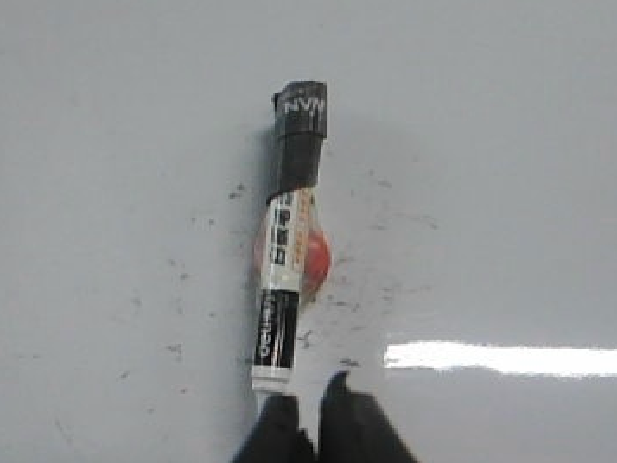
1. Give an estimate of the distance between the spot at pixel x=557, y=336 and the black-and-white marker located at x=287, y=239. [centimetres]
Close to 11 cm.
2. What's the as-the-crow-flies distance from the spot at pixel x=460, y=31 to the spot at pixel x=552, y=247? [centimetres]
I get 10 cm.
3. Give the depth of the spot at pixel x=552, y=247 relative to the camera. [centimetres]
Maybe 34 cm.
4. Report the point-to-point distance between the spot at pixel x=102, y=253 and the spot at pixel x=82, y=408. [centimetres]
Best guess: 6 cm.
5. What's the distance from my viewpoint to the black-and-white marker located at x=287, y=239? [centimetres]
Its depth is about 31 cm.
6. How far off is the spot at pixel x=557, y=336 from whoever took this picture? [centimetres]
Somewhere near 33 cm.
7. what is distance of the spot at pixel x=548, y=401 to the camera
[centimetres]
The spot at pixel x=548, y=401 sits about 32 cm away.
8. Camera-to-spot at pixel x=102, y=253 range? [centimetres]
Somewhere near 34 cm.
